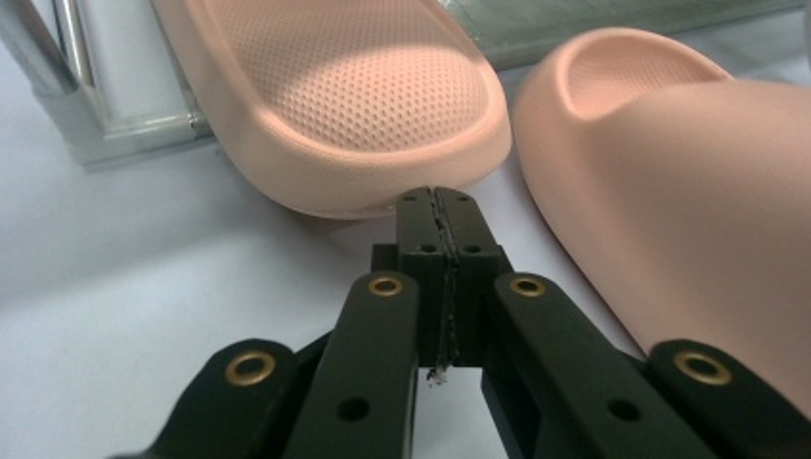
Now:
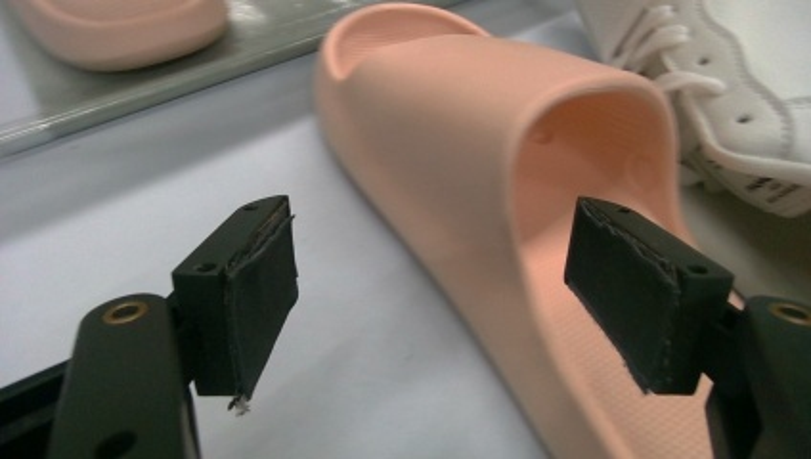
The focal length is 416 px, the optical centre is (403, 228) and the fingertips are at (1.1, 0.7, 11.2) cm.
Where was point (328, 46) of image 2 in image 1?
[557, 78]
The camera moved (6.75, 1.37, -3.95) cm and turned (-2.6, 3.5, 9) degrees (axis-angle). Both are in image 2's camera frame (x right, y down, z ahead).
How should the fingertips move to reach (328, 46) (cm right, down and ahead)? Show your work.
Match in image 1: (557, 78)
Lens distortion: small
With the camera's turn undone = (557, 78) rotated by (2.6, -3.5, -9) degrees = (505, 39)
Parallax in x = 505 - 328 = 177 px
Pixels from centre = 505 - 403 = 102 px
Depth = (focal length * move right - pixels from centre * move ahead) / parallax = (416 * 6.75 - 102 * (-3.95)) / 177 = (2808 - (-402.9)) / 177 = 3210.9 / 177 = 18.1 cm
Right of the camera = (x - centre x) * depth / focal length = (328 - 403) * 18.1 / 416 = -3.3 cm
Down from the camera = (y - centre y) * depth / focal length = (46 - 228) * 18.1 / 416 = -7.9 cm
From the fingertips = (right, down, depth) - fingertips = (-3.3, -7.9, 18.1) - (1.1, 0.7, 11.2) = (-4.4, -8.6, 6.9) cm
Between the fingers? no
